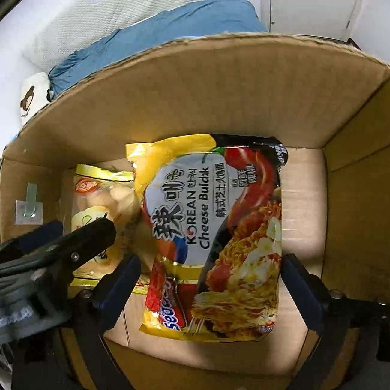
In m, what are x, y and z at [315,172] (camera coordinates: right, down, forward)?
(0.111, -0.023, 0.145)

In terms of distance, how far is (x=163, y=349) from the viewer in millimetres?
169

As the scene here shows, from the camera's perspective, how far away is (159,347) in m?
0.170

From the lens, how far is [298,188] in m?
0.148

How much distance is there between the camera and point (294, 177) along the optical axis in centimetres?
14.9

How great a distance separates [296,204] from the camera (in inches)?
5.78

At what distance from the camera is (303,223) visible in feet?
0.470

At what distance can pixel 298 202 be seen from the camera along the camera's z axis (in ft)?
0.481

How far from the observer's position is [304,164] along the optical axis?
0.485ft

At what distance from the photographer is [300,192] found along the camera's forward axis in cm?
14.7
